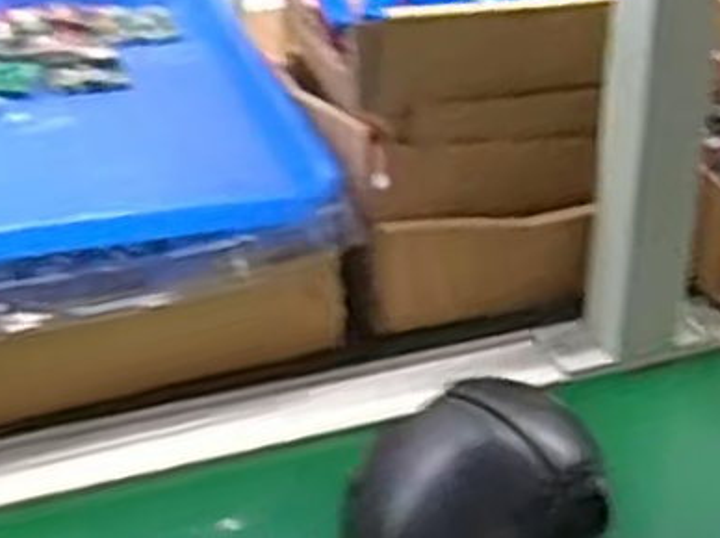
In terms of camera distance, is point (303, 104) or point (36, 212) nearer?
point (36, 212)

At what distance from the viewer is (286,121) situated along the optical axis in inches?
27.91

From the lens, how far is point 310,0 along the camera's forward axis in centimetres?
71.8

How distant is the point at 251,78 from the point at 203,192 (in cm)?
12.8

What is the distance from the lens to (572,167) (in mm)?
673

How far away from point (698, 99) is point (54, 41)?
0.42 metres

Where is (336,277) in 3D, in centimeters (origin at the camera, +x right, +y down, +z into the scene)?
(-1.2, 0.4, 66.8)

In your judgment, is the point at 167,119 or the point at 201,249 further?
the point at 167,119

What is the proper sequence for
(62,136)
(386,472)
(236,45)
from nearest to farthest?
1. (386,472)
2. (62,136)
3. (236,45)

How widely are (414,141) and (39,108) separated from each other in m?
0.23

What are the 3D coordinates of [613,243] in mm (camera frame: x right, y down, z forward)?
(137, -13, 656)

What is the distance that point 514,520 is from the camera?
528mm

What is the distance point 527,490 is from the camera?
529 millimetres

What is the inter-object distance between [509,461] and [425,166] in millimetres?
190

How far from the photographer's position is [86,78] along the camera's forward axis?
2.512 ft

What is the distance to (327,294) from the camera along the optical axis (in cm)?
67.3

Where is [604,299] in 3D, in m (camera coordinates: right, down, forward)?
(0.134, 0.017, 0.671)

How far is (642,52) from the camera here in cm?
59.1

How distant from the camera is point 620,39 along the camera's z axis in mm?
602

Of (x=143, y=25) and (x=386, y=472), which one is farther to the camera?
(x=143, y=25)

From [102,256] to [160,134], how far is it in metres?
0.10

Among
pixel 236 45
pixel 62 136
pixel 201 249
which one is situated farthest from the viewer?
pixel 236 45

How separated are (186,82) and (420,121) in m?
0.18
